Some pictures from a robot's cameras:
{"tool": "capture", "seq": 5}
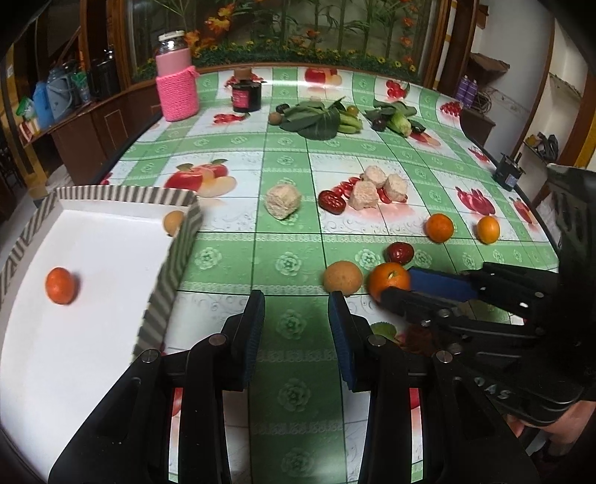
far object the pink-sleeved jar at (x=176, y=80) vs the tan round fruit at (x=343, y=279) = pink-sleeved jar
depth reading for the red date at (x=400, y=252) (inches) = 7.0
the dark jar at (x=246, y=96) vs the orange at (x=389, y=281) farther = dark jar
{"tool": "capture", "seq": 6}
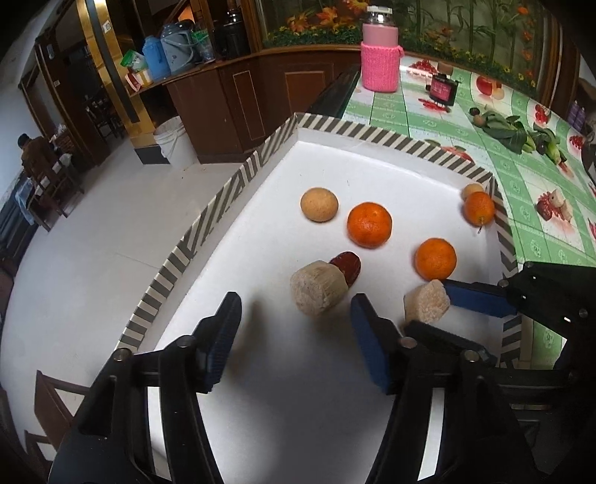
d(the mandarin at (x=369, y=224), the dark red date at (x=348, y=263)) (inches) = 1.2
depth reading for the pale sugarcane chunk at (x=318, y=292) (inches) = 4.7
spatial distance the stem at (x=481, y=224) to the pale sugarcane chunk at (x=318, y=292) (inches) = 6.6
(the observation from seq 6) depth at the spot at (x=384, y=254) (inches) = 6.3
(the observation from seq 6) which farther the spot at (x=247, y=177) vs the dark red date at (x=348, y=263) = spot at (x=247, y=177)
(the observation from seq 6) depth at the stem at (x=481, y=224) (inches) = 6.2
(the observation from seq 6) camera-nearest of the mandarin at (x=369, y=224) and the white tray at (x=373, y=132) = mandarin
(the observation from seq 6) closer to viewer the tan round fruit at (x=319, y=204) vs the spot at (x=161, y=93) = tan round fruit at (x=319, y=204)
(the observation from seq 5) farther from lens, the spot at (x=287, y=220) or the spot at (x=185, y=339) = spot at (x=287, y=220)
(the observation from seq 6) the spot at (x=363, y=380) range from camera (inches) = 4.5
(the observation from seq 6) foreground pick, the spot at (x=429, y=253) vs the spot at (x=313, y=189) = spot at (x=429, y=253)
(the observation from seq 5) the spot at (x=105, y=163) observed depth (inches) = 10.1
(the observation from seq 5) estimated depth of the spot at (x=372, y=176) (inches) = 9.4
